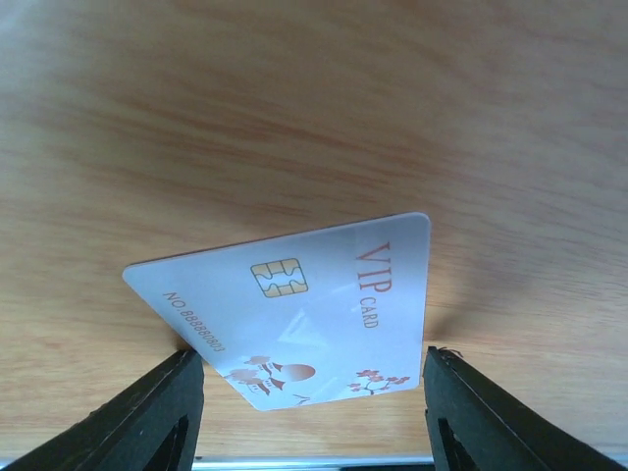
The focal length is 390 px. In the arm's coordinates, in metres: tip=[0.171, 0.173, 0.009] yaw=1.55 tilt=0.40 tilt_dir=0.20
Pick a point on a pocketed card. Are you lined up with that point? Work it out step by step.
Pocketed card: at (308, 318)
Where the gripper would land: (312, 352)
Gap right in the image ≈ 0.000 m
Gap up in the image ≈ 0.018 m
Image right, in the arm's axes = (cos(yaw), sin(yaw)) = (cos(1.55), sin(1.55)) = (0.021, 1.000)
Image up, in the arm's axes = (-sin(yaw), cos(yaw)) = (-1.000, 0.021)
Move = gap right × image right + gap up × image up = 0.000 × (0.021, 1.000) + 0.018 × (-1.000, 0.021) = (-0.018, 0.000) m
Goal = tip + move = (0.171, 0.173) + (-0.018, 0.000) = (0.153, 0.173) m
Length of the move = √((-0.018)² + 0.000²) = 0.018 m
Lined up (within 0.02 m)? 0.018 < 0.02, so yes
